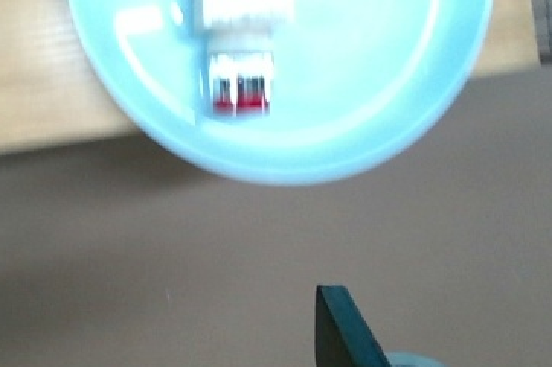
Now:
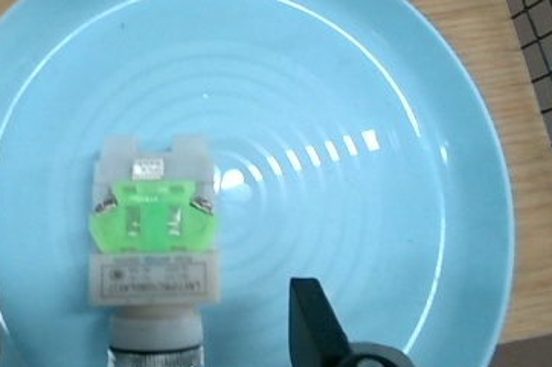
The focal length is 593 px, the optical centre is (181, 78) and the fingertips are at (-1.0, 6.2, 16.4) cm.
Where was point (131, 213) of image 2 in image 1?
out of view
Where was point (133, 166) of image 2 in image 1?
out of view
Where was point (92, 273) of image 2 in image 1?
[203, 1]
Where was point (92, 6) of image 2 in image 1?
out of view
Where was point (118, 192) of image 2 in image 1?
out of view
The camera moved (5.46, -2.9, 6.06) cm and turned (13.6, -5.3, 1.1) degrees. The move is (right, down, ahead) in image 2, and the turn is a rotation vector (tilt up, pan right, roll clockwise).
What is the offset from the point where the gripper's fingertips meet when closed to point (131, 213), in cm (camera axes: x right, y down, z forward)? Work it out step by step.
In image 1: out of view, so can't triangulate
Depth by eye ~ 16.8 cm
Right of the camera = (x - centre x) * depth / focal length = (131 - 181) * 16.8 / 593 = -1.4 cm
Down from the camera = (y - centre y) * depth / focal length = (213 - 78) * 16.8 / 593 = 3.8 cm
Offset = (right, down, depth) - fingertips = (-1.4, 3.8, 16.8) - (-1.0, 6.2, 16.4) = (-0.4, -2.4, 0.4) cm
Would the fingertips close on that exact spot? no
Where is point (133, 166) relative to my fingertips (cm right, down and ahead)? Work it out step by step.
In image 1: out of view, so can't triangulate
Depth by eye ~ 17.9 cm
Right of the camera = (x - centre x) * depth / focal length = (133 - 181) * 17.9 / 593 = -1.4 cm
Down from the camera = (y - centre y) * depth / focal length = (166 - 78) * 17.9 / 593 = 2.7 cm
Offset = (right, down, depth) - fingertips = (-1.4, 2.7, 17.9) - (-1.0, 6.2, 16.4) = (-0.4, -3.5, 1.5) cm
Would the fingertips close on that exact spot? no
